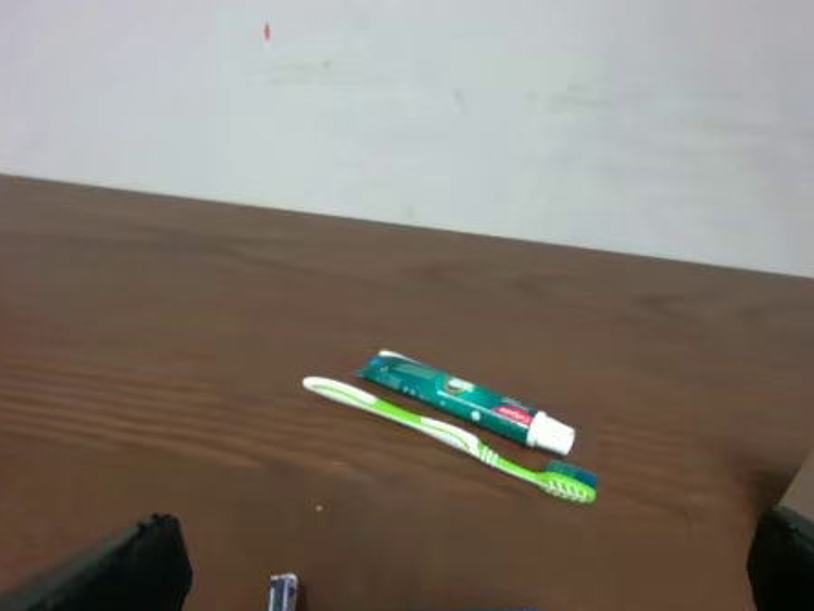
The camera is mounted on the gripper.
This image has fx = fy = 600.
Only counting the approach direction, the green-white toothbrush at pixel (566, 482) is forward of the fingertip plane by 0.184 m.
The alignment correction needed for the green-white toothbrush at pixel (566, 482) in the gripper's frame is 0.061 m right and 0.144 m down.
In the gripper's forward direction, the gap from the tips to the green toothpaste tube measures 0.223 m.
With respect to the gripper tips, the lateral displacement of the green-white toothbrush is 0.061 m right.
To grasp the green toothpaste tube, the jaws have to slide right.
